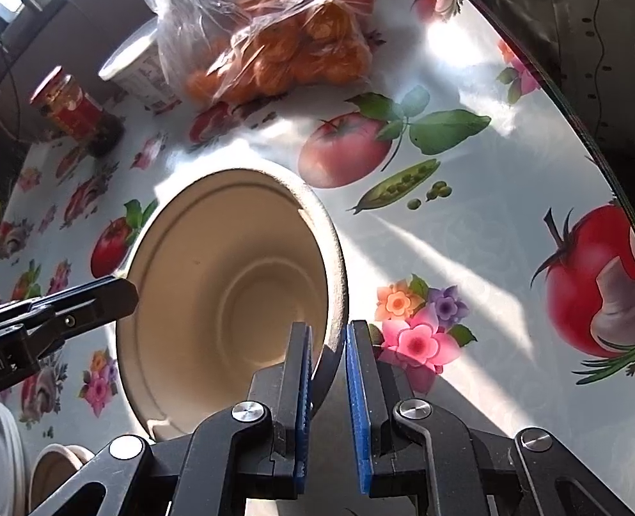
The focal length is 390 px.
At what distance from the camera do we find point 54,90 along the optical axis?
0.381 metres

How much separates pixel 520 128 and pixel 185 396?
221mm

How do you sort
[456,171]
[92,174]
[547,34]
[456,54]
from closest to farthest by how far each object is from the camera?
1. [456,171]
2. [456,54]
3. [547,34]
4. [92,174]

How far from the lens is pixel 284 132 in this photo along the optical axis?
0.968ft

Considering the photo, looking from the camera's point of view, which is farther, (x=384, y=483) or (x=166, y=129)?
(x=166, y=129)

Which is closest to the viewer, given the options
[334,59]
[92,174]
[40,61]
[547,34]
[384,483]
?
[384,483]

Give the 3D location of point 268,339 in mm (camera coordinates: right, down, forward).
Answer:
(-24, 40, 186)

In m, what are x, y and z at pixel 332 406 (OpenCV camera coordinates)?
(0.007, 0.072, 0.182)

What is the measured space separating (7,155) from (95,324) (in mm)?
852

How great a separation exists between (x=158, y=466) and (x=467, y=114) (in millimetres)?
234

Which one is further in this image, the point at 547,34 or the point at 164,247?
the point at 547,34

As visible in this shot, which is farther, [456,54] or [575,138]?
[456,54]

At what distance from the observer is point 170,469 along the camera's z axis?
0.218 ft

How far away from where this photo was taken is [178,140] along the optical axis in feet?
1.236

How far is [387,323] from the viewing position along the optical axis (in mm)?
188

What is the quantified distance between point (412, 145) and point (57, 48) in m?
0.702

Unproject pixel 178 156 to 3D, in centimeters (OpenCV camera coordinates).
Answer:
(-13.7, -9.8, 36.0)

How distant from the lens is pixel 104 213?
0.389m

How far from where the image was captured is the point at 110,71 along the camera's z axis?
371 mm

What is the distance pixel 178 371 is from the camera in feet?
0.582

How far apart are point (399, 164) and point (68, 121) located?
43.6 cm

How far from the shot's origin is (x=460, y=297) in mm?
176

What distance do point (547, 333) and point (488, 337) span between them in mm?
27
